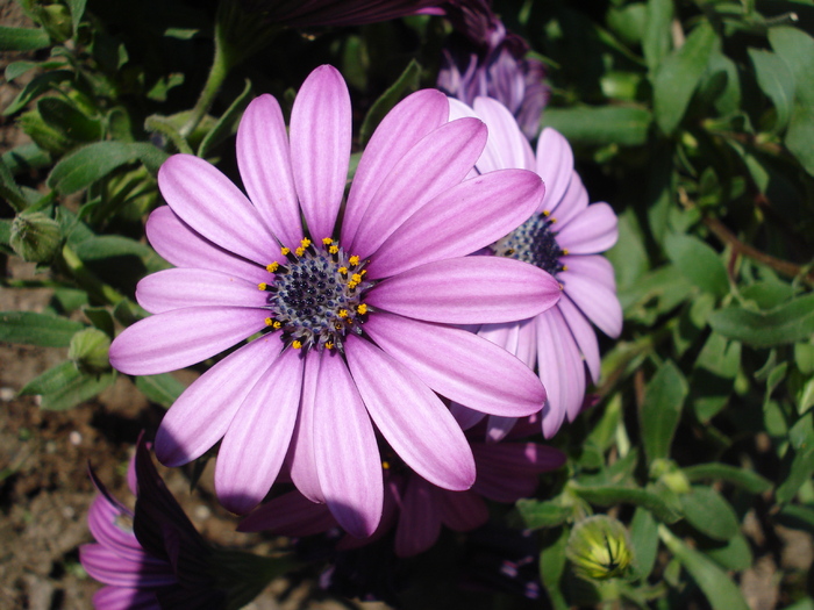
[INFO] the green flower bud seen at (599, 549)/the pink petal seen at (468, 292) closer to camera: pink petal
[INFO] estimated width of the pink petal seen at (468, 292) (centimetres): 0.9
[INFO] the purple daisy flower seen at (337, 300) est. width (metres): 0.064
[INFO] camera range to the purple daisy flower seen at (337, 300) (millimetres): 123
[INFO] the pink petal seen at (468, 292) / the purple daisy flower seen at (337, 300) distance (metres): 0.024
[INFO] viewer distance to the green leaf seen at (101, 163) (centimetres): 12.6
